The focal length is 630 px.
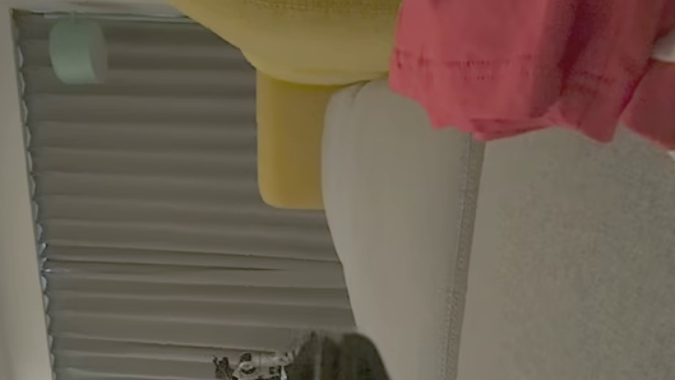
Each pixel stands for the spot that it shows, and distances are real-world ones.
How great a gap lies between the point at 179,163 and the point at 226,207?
1.229 ft

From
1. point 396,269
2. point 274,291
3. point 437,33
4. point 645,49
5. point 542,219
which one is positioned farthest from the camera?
point 274,291

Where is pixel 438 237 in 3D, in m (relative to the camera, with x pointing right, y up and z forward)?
(0.108, -0.051, 0.676)

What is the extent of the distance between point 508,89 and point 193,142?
3.75m

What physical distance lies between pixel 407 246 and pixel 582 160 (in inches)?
19.34

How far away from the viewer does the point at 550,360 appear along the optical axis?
27.4cm

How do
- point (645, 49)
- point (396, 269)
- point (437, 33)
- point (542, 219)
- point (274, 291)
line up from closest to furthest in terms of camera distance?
point (645, 49)
point (437, 33)
point (542, 219)
point (396, 269)
point (274, 291)

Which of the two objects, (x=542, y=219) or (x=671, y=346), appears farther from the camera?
(x=542, y=219)

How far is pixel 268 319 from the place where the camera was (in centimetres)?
400.0

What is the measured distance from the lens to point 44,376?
382.2 centimetres

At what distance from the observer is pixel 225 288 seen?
3.96m

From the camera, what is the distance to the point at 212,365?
4.02 m

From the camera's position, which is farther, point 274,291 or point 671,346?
point 274,291

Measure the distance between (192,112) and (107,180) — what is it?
2.149 feet

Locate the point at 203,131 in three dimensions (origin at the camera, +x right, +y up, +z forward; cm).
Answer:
(-79.0, 33.3, 383.4)

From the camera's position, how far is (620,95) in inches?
7.52

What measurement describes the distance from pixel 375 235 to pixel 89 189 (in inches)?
128.46

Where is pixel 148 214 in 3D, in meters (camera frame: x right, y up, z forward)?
(-1.154, -0.154, 3.877)

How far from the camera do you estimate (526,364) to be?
30.0cm

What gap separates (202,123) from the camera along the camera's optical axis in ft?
12.55

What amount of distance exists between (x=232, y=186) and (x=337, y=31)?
3.34 meters

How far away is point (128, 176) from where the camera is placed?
151.11 inches

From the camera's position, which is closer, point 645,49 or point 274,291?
point 645,49
